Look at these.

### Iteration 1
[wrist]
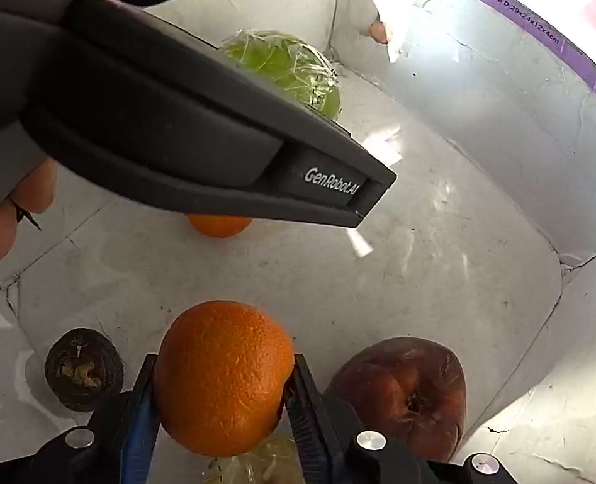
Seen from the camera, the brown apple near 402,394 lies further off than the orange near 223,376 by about 4.6 cm.
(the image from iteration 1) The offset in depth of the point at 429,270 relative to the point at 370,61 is -4.5 cm.

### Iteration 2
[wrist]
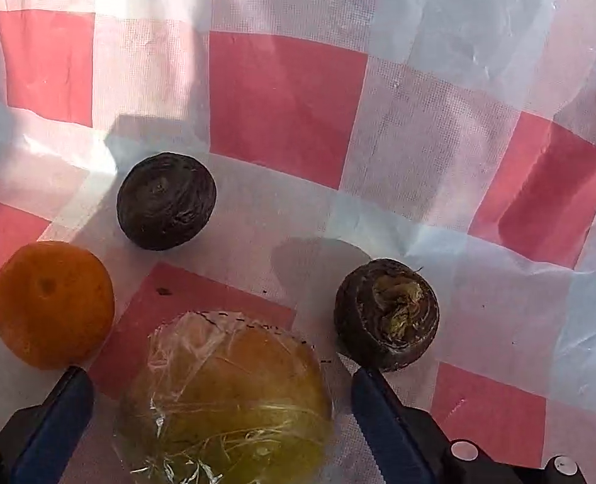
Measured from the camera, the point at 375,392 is 9.9 cm away.
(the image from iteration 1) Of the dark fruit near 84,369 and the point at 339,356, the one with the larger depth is the point at 339,356.
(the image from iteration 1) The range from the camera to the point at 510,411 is 16.6 cm.
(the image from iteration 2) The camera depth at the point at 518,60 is 10.3 cm.
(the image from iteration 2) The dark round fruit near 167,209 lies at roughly 13.0 cm from the camera.
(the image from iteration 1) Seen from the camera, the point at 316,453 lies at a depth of 7.5 cm.
